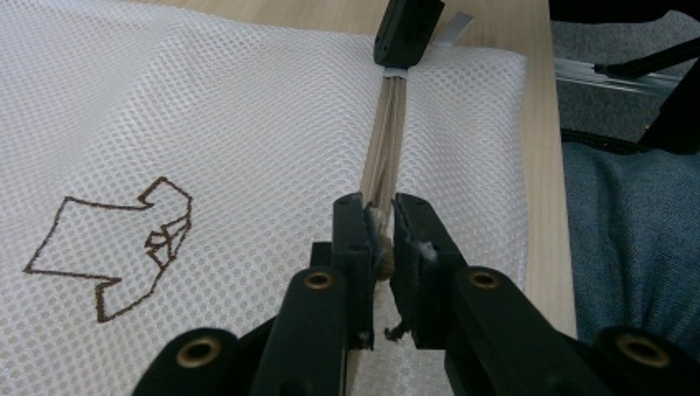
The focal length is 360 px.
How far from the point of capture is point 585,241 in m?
0.23

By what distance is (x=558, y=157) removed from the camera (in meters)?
0.18

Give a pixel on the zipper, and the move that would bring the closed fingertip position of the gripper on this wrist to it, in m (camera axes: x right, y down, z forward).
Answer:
(385, 141), offset (0.008, -0.036, 0.064)

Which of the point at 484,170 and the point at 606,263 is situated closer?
the point at 484,170

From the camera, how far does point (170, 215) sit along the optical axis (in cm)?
16.2

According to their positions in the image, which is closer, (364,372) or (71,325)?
(364,372)

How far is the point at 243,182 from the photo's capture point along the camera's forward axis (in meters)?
0.17

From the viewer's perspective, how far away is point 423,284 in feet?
0.25

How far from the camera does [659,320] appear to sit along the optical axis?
0.697 ft

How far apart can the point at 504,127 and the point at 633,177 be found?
0.11m

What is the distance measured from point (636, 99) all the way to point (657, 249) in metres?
1.24

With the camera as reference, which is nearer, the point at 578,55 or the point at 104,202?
the point at 104,202

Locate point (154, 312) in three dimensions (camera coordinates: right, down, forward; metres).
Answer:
(-0.078, 0.046, 0.142)

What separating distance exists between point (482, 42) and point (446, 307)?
0.668 ft

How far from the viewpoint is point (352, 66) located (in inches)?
8.06

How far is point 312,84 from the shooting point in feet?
0.66

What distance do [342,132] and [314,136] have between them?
1.4cm

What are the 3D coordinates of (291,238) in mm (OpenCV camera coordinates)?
(-26, 18, 159)
